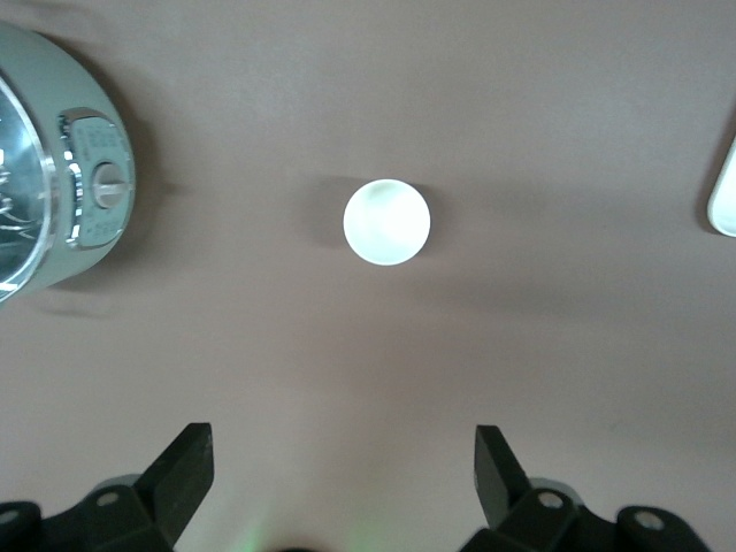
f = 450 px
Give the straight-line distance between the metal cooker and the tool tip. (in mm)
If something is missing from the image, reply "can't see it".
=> 328
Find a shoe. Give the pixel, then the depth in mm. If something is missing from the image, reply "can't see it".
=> can't see it
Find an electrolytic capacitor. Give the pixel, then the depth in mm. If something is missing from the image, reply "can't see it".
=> can't see it
